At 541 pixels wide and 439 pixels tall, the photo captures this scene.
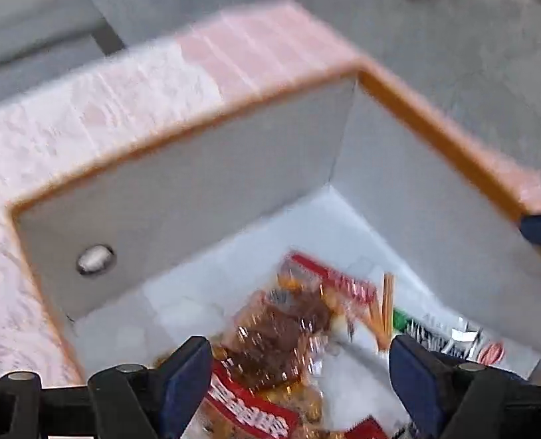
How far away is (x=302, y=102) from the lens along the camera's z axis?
0.882 feet

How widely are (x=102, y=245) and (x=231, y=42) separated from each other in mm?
293

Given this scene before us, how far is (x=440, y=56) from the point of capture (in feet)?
4.047

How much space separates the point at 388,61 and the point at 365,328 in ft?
3.439

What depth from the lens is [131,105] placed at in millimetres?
403

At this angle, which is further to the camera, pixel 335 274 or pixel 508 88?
pixel 508 88

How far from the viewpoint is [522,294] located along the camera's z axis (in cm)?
24.5

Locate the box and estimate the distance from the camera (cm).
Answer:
(192, 190), 26.6 cm

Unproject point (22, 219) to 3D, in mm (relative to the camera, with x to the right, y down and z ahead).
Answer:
(-108, 0, 198)

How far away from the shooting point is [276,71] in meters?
0.446

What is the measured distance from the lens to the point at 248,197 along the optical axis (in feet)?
1.007

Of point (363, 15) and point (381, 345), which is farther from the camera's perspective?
point (363, 15)

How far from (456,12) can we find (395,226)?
4.522ft

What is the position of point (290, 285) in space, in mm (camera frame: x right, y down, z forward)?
(12, 40, 298)

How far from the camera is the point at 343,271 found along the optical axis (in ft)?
1.034

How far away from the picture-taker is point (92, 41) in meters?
1.147

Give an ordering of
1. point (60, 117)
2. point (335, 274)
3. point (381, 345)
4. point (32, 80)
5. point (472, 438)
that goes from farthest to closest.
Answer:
point (32, 80)
point (60, 117)
point (335, 274)
point (381, 345)
point (472, 438)

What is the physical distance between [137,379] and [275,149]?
0.200 m
